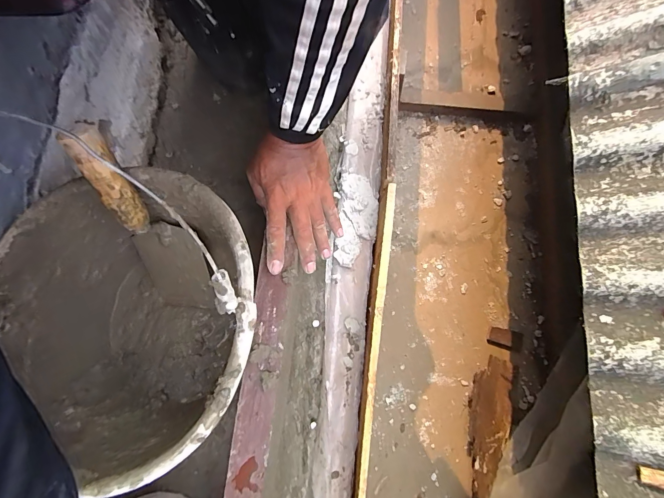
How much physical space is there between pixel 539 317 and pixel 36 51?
1.01 m

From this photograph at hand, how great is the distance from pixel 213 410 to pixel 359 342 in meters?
0.26

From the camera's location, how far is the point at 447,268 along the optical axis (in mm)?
847

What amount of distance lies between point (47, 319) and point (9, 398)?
0.675 feet

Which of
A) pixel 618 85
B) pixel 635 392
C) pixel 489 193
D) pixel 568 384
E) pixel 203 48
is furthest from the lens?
pixel 489 193

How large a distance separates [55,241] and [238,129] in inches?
13.93

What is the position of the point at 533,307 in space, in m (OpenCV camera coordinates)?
(0.497, 0.144, 0.811)

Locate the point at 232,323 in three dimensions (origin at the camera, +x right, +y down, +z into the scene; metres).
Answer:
(-0.138, 0.105, 0.493)

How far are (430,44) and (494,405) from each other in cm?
99.5

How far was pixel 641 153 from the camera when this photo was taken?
33.8cm

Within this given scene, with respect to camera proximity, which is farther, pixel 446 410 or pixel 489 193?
pixel 489 193

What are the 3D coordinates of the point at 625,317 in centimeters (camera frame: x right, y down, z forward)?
(30.1, 7.0, 33.1)

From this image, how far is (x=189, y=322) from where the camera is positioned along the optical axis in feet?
1.65

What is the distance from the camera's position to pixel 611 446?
0.31 metres

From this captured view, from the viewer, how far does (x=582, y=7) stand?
419 mm

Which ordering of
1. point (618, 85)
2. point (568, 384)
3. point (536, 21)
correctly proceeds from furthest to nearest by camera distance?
1. point (536, 21)
2. point (568, 384)
3. point (618, 85)

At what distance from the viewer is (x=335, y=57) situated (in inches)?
12.48

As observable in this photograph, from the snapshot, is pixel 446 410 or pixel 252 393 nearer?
pixel 252 393

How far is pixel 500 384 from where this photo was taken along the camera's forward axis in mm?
759

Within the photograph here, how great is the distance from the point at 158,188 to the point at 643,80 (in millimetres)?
544

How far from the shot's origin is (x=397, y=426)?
30.43 inches

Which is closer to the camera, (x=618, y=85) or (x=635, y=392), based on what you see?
(x=635, y=392)

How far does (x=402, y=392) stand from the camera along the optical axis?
2.572ft
